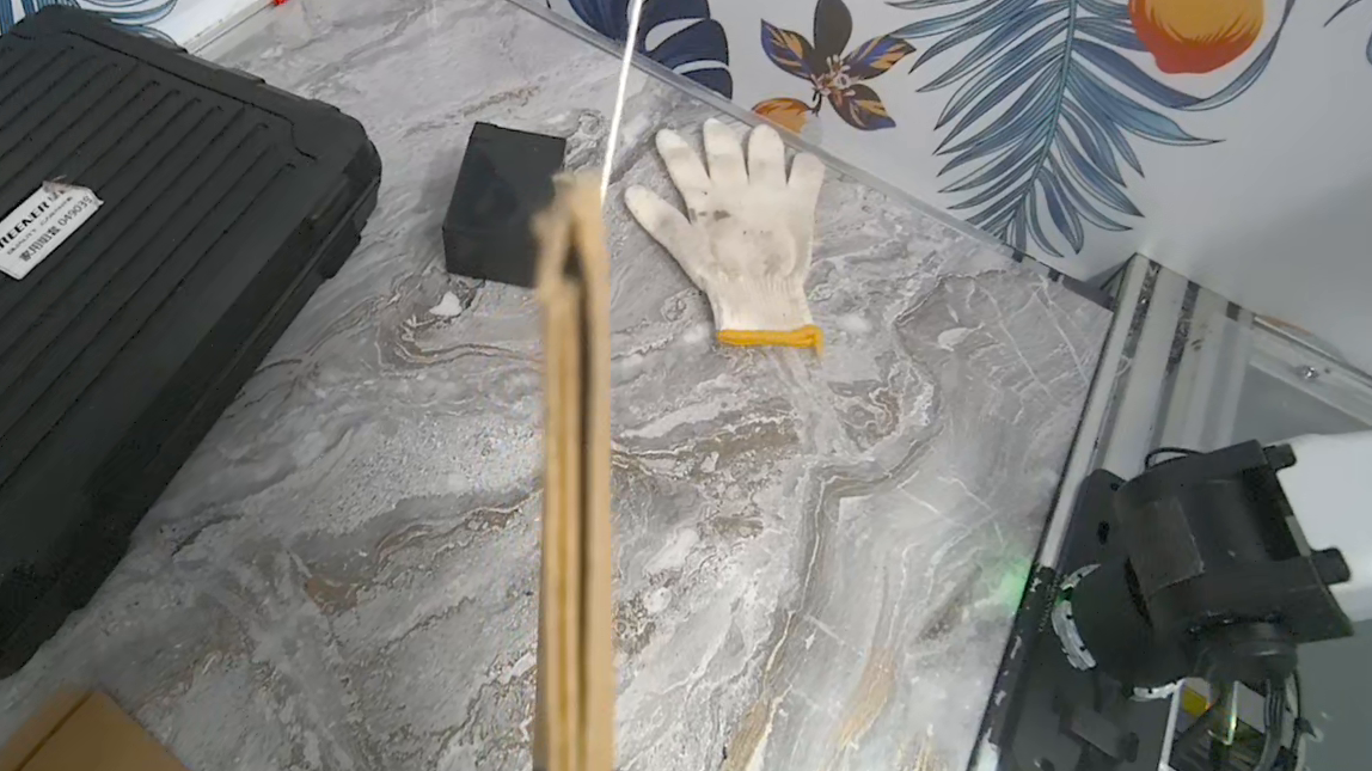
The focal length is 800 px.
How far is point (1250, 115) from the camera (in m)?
0.524
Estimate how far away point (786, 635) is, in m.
0.452
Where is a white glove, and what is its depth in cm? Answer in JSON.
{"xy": [740, 239], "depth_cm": 59.8}
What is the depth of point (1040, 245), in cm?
67.5
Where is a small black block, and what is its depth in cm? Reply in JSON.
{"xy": [509, 170], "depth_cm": 56.7}
